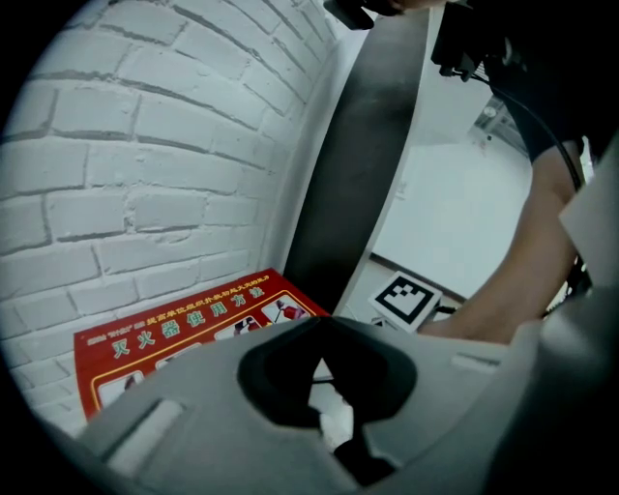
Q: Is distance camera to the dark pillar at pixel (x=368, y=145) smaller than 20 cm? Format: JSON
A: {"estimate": false}
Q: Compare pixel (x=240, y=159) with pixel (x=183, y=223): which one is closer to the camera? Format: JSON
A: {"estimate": "pixel (x=183, y=223)"}
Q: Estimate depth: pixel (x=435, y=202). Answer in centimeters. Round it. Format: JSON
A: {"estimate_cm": 264}
